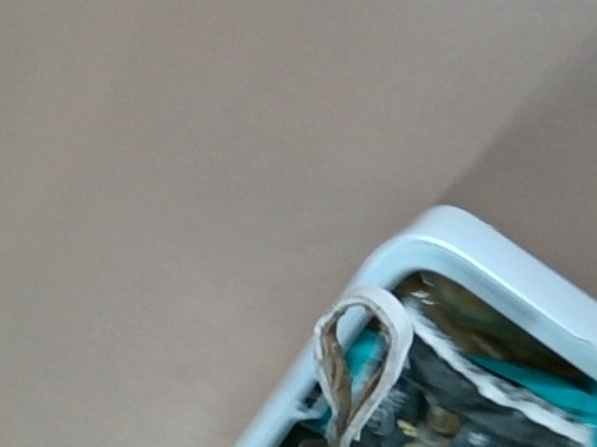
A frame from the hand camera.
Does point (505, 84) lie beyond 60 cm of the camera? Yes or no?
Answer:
no
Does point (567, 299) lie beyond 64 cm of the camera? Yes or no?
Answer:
no
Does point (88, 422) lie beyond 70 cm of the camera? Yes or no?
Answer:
no
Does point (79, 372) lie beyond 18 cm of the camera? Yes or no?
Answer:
yes
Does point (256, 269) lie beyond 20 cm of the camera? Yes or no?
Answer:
yes
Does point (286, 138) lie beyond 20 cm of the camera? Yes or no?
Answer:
yes
